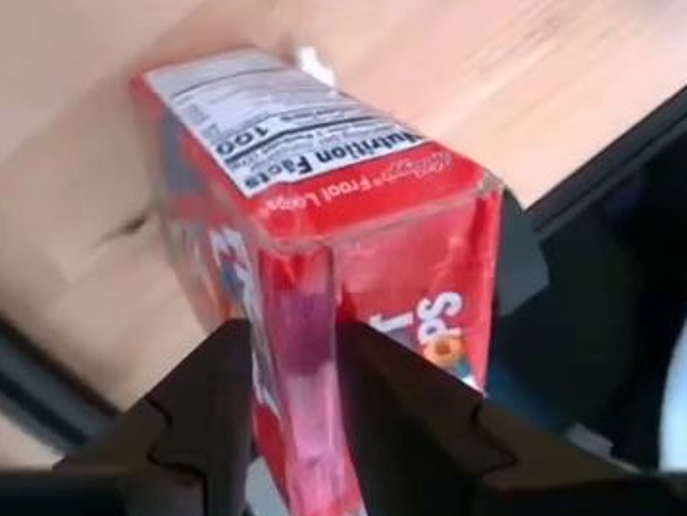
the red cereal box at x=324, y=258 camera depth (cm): 9.8
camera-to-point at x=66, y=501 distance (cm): 3.3
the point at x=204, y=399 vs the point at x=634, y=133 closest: point at x=204, y=399
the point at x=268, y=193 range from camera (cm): 10.7
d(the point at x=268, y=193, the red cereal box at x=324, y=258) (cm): 1.7
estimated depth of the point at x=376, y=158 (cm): 11.7
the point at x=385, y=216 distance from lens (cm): 10.2
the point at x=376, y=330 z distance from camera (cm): 10.1
